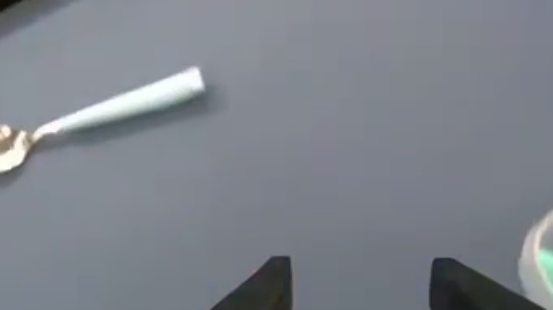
What's the straight-line gap from fingertip to the pale-blue-handled spoon seen at (85, 121)?
Approximately 25.5 centimeters.

